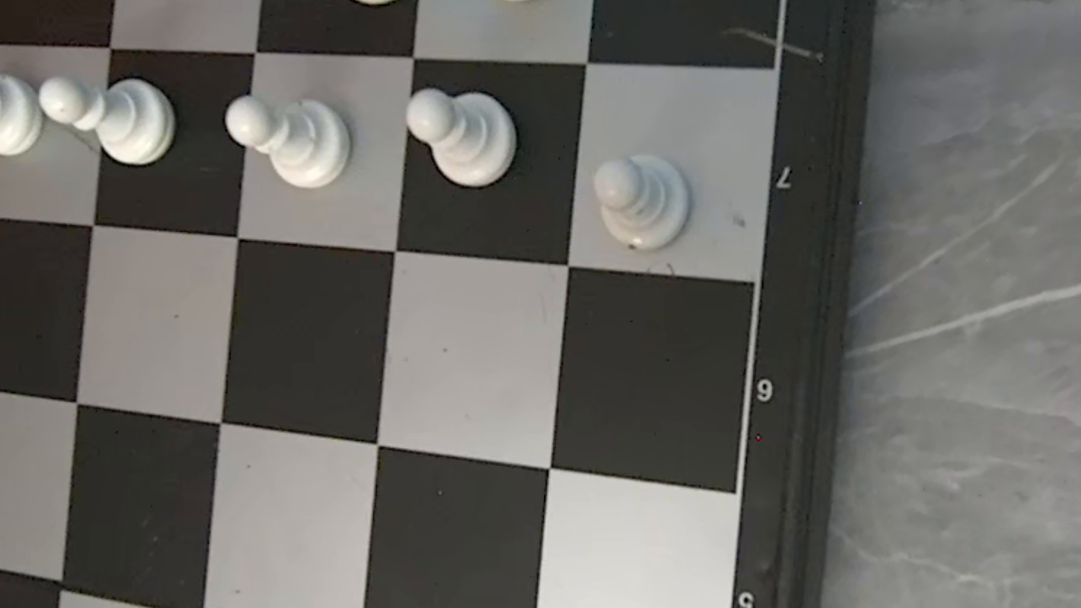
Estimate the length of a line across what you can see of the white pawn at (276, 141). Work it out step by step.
Real size ~ 2.2 cm
Edge pixels: (234, 139), (350, 147)
Size in the image = sqrt((350 - 234)**2 + (147 - 139)**2) = 116 px
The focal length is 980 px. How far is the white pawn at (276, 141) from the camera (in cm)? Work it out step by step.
Depth = focal length * real size / size in the image = 980 * 2.2 / 116 = 18.6 cm
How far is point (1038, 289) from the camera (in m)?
0.182
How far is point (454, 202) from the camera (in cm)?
18.8
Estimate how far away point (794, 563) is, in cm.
17.0
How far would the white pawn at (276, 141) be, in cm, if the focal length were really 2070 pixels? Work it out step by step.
Depth = focal length * real size / size in the image = 2070 * 2.2 / 116 = 39.3 cm
